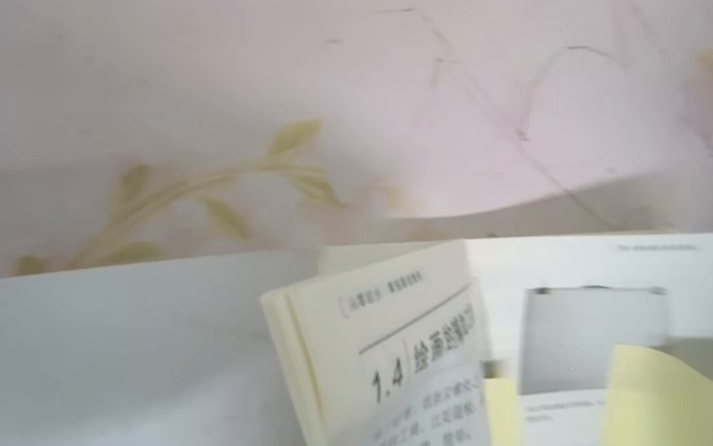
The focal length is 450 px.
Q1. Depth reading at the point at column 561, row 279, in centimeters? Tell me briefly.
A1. Roughly 22.2 centimeters from the viewpoint.

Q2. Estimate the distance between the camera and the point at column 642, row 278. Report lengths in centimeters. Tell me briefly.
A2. Depth: 23.1 centimeters.

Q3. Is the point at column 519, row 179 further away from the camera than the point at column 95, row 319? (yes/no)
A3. Yes.

